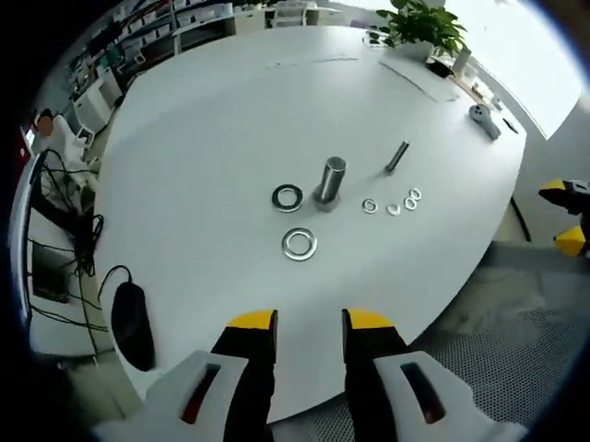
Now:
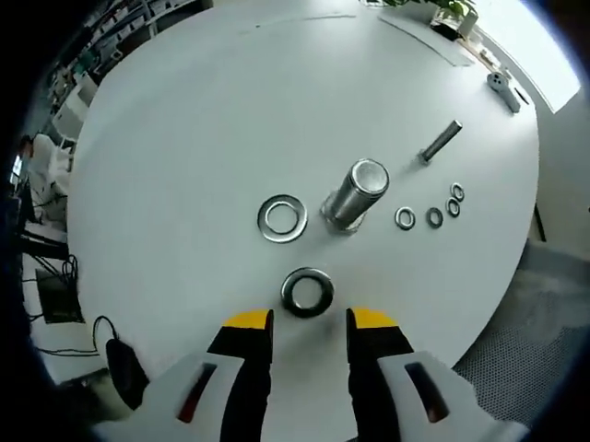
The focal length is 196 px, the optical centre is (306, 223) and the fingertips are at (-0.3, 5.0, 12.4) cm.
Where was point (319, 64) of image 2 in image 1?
[323, 100]
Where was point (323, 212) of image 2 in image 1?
[314, 194]
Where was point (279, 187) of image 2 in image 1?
[287, 180]
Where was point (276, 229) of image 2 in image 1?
[283, 204]
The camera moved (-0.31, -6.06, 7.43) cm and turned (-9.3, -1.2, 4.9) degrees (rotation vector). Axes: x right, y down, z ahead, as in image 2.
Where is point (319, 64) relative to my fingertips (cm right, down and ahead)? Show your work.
Same point in image 1: (323, 100)
Lens distortion: too large to triangulate
Depth by eye ≈ 18.9 cm
Right of the camera ≈ 1.7 cm
Down from the camera ≈ -20.3 cm
Offset = (right, down, depth) - fingertips = (1.7, -20.3, 18.9) - (-0.3, 5.0, 12.4) = (2.0, -25.3, 6.5) cm
Between the fingers? no
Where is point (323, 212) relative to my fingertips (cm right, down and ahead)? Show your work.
Same point in image 1: (314, 194)
Lens distortion: small
Without the rotation = (314, 194) rotated by (9.3, 1.2, -4.9) degrees = (315, 160)
Disparity in y = 160 - 212 = -52 px
Pixels from centre = 160 - 223 = -63 px
Depth = (focal length × move down - pixels from centre × move ahead) / disparity = (196 × (-6.06) - (-63) × 7.43) / (-52) = (-1187.76 - (-468.09)) / (-52) = -719.67 / (-52) = 13.8 cm
Right of the camera = (x - centre x) × depth / focal length = (323 - 306) × 13.8 / 196 = 1.2 cm
Down from the camera = (y - centre y) × depth / focal length = (212 - 223) × 13.8 / 196 = -0.8 cm
Offset = (right, down, depth) - fingertips = (1.2, -0.8, 13.8) - (-0.3, 5.0, 12.4) = (1.5, -5.8, 1.4) cm
Between the fingers? no
